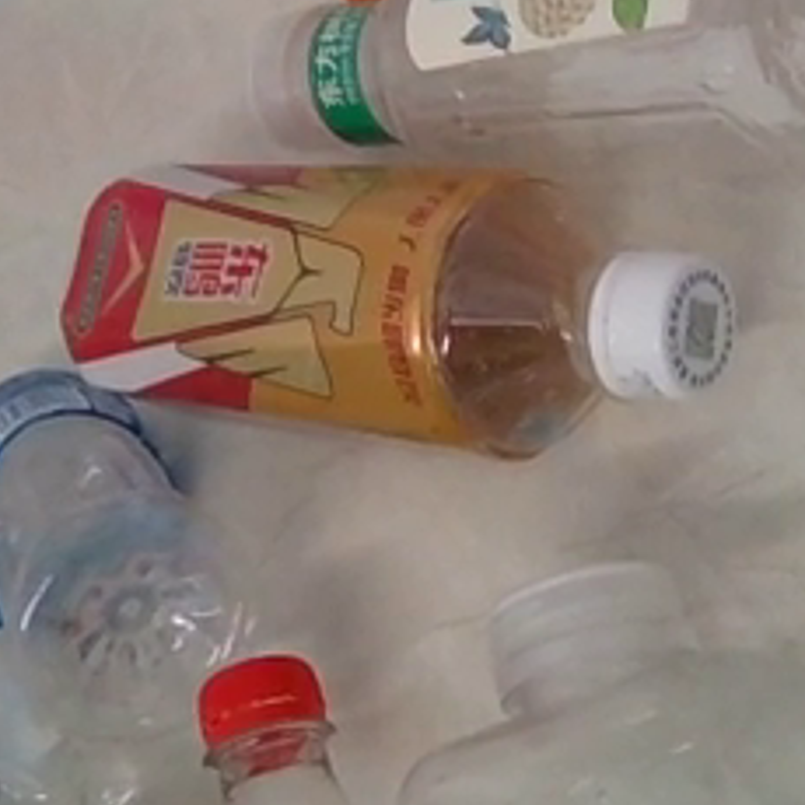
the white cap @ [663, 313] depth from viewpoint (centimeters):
26.9
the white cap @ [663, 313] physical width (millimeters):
31
